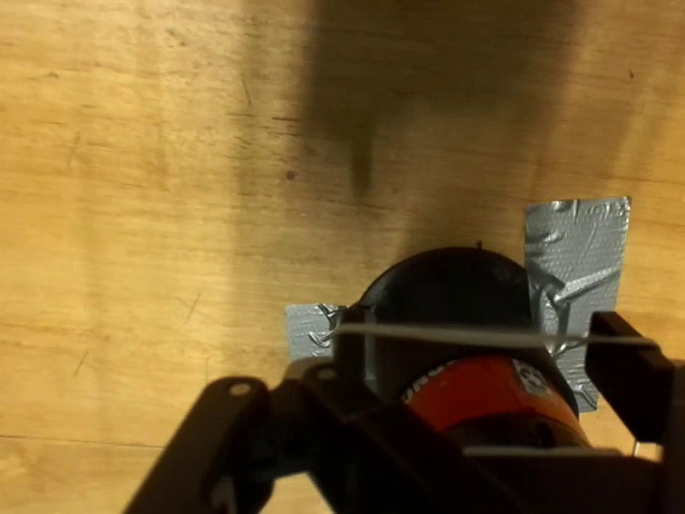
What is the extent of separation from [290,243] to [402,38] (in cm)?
10.0

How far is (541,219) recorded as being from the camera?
234 mm

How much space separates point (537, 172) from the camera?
0.225m

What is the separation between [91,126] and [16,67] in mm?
33

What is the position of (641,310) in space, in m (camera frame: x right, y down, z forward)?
(0.151, 0.027, 0.253)

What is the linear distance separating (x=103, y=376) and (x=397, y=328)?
0.526 feet

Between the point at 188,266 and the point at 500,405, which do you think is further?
the point at 188,266

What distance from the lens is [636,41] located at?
20.1 centimetres

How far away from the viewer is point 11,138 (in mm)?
228

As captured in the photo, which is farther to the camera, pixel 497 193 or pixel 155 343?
pixel 155 343

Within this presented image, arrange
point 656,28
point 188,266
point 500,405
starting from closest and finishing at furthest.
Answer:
1. point 500,405
2. point 656,28
3. point 188,266

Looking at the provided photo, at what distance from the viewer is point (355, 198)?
0.233 meters

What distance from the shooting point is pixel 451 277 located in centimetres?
23.1

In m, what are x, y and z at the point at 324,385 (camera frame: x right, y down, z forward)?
(-0.004, 0.028, 0.116)

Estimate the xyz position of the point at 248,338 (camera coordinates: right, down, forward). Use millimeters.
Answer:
(-47, 41, 267)

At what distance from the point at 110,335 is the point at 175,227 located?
0.070 m

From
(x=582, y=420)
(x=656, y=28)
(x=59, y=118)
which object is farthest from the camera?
(x=582, y=420)

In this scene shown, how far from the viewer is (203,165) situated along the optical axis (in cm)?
23.0

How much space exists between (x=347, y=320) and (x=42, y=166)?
0.162 m

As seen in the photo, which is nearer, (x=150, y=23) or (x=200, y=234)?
(x=150, y=23)

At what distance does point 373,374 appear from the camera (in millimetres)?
224

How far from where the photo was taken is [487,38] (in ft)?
0.667

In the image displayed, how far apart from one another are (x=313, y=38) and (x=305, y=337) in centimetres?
13.9
